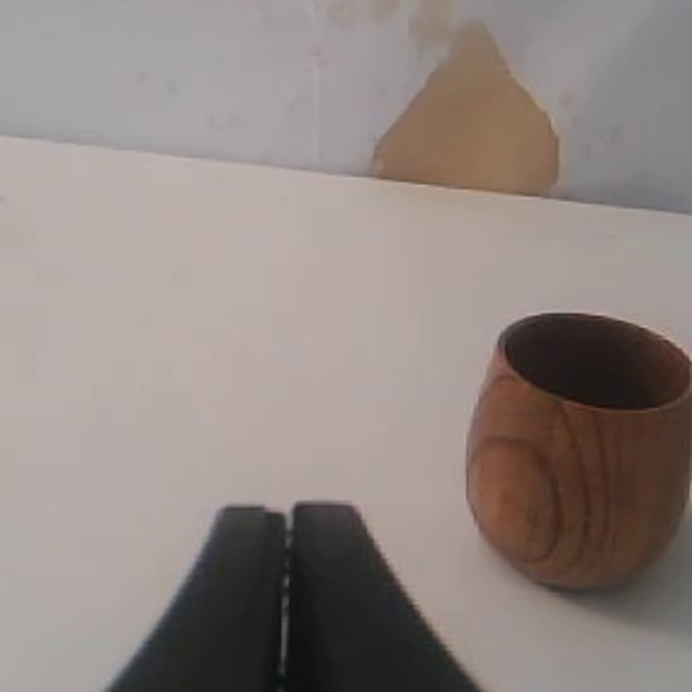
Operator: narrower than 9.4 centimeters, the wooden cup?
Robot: yes
